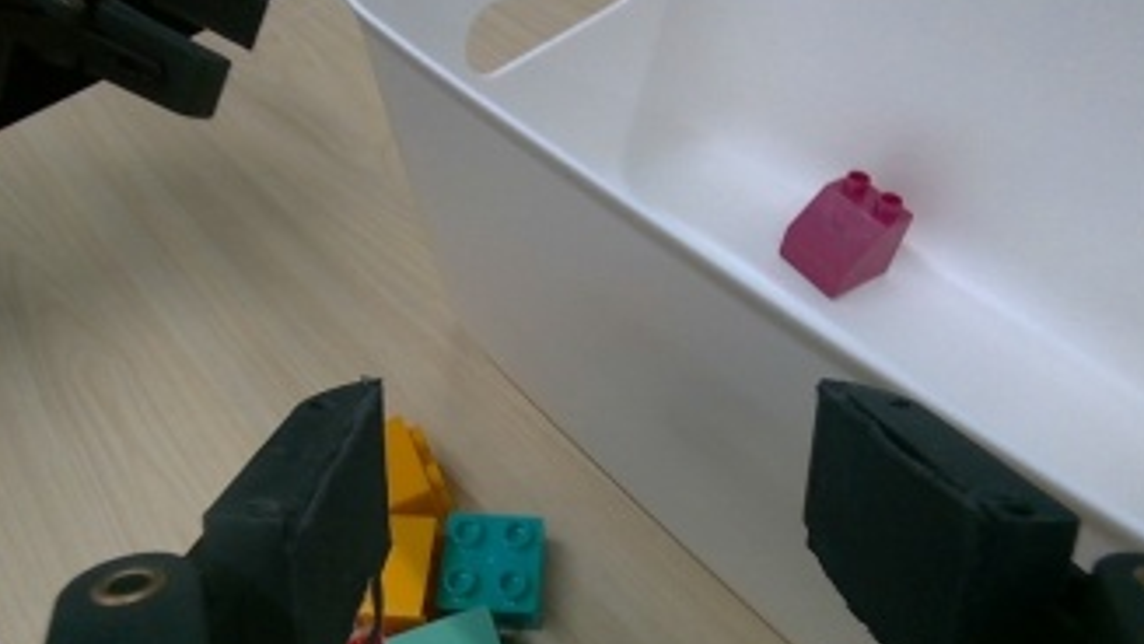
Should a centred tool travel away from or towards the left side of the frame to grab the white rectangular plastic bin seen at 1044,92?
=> away from
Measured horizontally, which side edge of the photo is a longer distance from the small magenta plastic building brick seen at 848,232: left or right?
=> left
